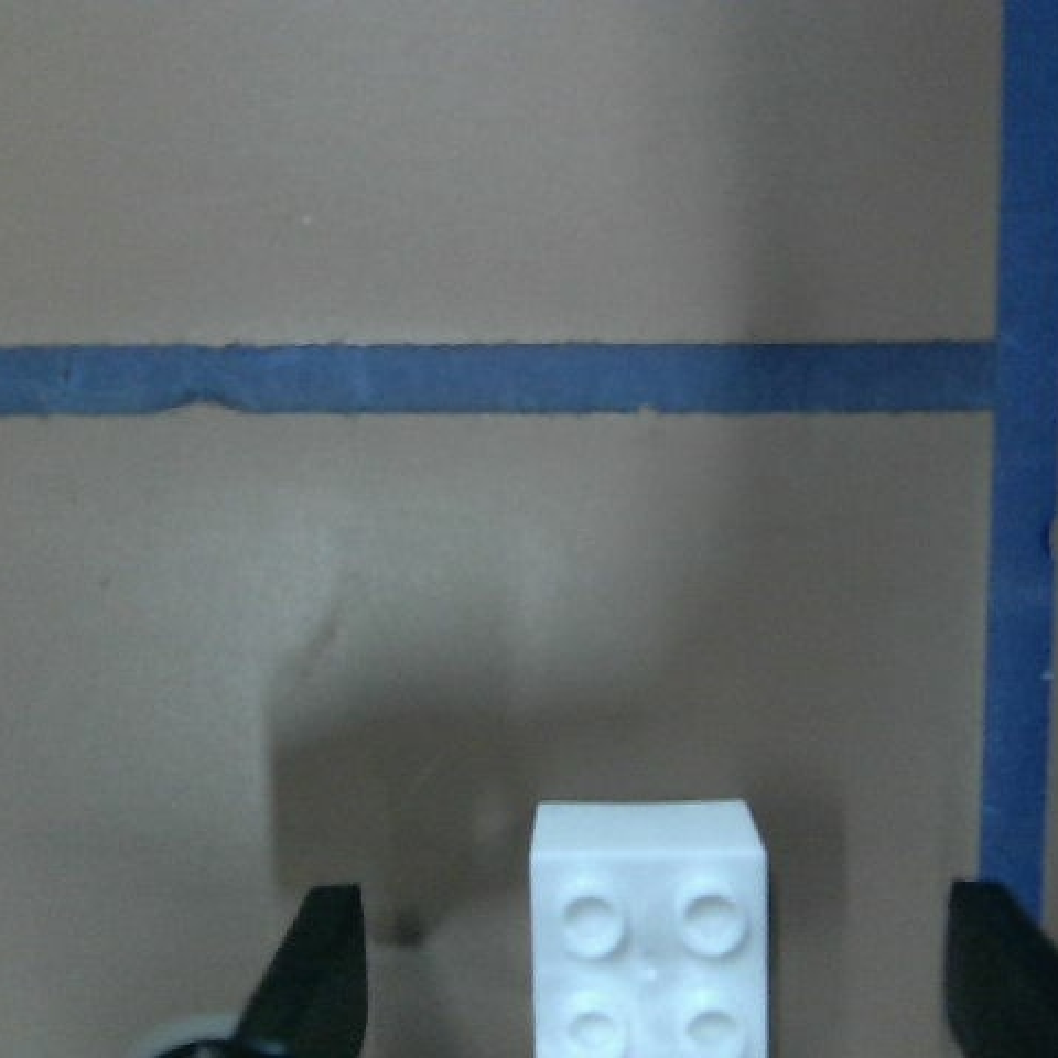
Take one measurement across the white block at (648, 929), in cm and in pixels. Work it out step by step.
Real size ~ 3.2 cm
Opposite edges: (532, 929), (765, 929)
Apparent size = 765 - 532 = 233 px
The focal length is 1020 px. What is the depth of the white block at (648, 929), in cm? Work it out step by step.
Depth = focal length * real size / apparent size = 1020 * 3.2 / 233 = 14.0 cm
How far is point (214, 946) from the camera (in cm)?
16.2
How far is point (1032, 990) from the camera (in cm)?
11.9
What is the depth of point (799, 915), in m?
0.161
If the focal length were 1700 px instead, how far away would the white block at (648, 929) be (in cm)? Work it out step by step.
Depth = focal length * real size / apparent size = 1700 * 3.2 / 233 = 23.3 cm
